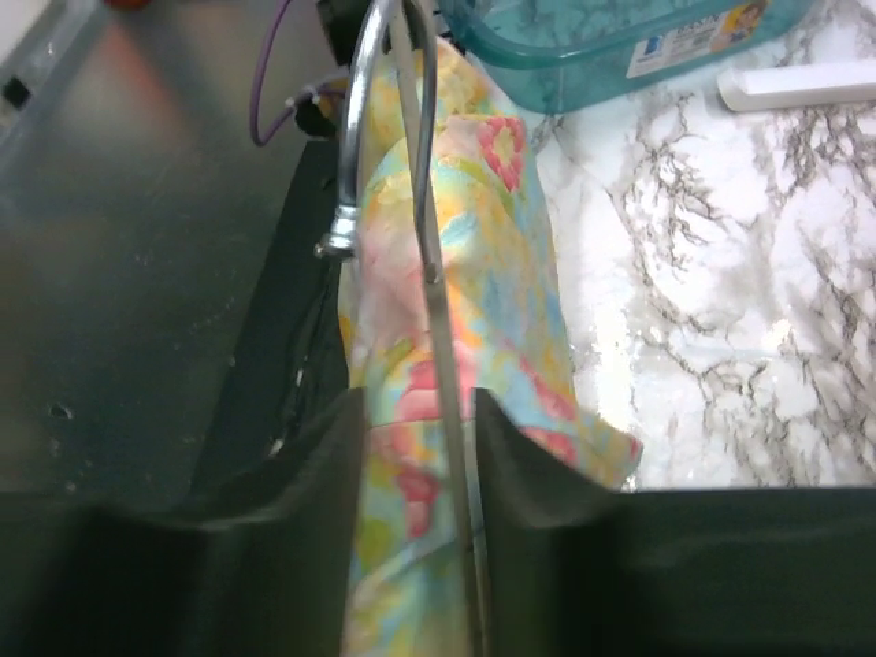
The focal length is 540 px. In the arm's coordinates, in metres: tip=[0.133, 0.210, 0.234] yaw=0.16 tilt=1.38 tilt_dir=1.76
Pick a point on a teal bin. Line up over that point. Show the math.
Teal bin: at (561, 55)
Where the gripper would land: (437, 443)
Error right in the image: about 0.089 m
Error up in the image: about 0.349 m
Image right, in the arm's axes = (cos(yaw), sin(yaw)) = (cos(0.16), sin(0.16)) = (0.987, 0.159)
Image up, in the arm's axes = (-sin(yaw), cos(yaw)) = (-0.159, 0.987)
Move = error right * image right + error up * image up = 0.089 * (0.987, 0.159) + 0.349 * (-0.159, 0.987) = (0.032, 0.359) m
Goal = tip + move = (0.133, 0.210) + (0.032, 0.359) = (0.165, 0.569) m
Distance to move = sqrt(0.032^2 + 0.359^2) = 0.360 m
Lined up already (within 0.02 m)? 0.360 >= 0.02, so no
